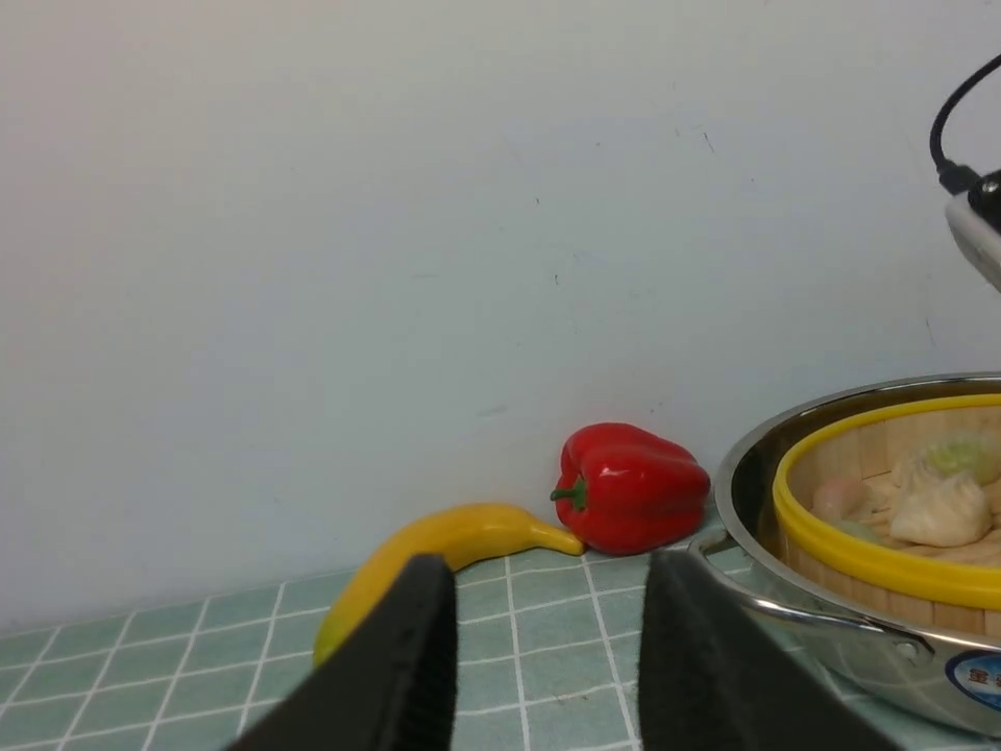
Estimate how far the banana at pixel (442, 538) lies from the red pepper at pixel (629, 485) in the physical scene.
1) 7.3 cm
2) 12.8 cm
2
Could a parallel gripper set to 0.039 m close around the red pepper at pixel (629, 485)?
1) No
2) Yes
1
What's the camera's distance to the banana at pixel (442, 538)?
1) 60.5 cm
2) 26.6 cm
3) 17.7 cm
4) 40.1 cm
1
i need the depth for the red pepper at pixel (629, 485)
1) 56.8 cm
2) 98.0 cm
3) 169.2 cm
1
